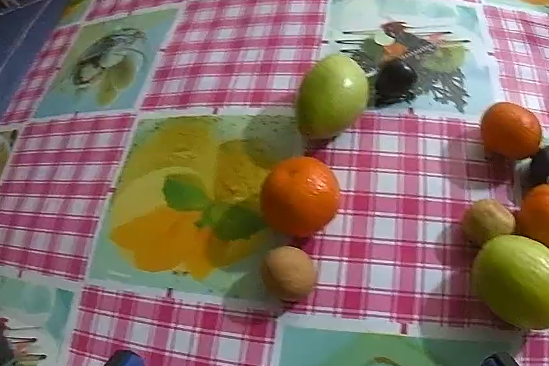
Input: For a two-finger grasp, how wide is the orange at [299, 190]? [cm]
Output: 3.8
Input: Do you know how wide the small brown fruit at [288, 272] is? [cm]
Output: 2.5
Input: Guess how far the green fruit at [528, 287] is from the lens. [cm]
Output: 15.4
